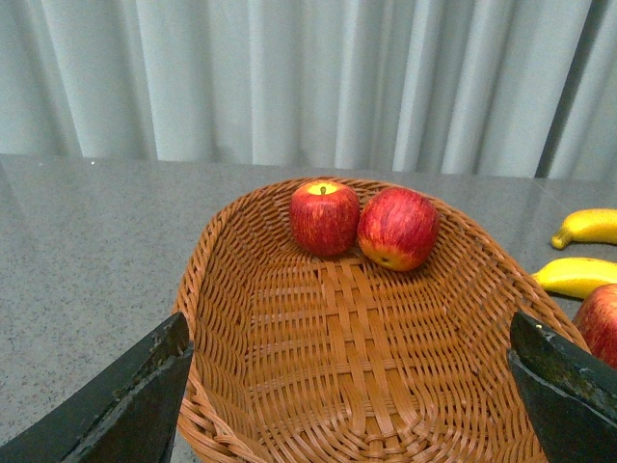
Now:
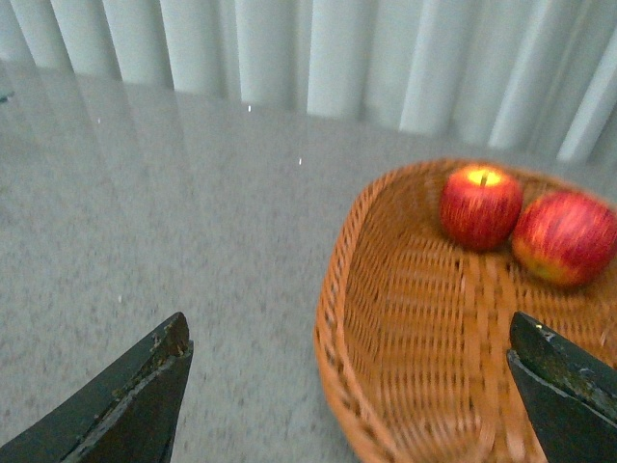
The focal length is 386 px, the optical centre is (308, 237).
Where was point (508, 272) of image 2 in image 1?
[362, 270]
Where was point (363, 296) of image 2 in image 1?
[222, 320]
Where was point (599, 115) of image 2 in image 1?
[413, 130]
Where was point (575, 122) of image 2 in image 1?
[398, 138]
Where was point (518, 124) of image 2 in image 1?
[354, 146]
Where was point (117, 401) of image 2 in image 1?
on the gripper
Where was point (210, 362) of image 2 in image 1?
hidden
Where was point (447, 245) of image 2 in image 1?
[305, 258]
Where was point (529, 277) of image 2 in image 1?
[380, 270]
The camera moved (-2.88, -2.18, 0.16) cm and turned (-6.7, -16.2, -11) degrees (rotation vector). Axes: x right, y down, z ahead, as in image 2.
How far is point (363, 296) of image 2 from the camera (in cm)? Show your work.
Match in image 1: (222, 320)
Lens distortion: small
Corrected for the turn = (222, 320) rotated by (6.7, 16.2, 11) degrees = (323, 265)
Disparity in x = 323 − 363 = -40 px
Pixels from centre = 323 − 308 = 15 px
Depth = (focal length × move right − pixels from centre × move ahead) ÷ disparity = (386 × (-2.88) − 15 × 0.16) ÷ (-40) = (-1111.68 − 2.4) ÷ (-40) = -1114.08 ÷ (-40) = 27.9 cm
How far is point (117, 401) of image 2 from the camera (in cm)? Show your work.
Match in image 1: it moves with the camera, so can't triangulate
Estimated depth ≈ 6.8 cm
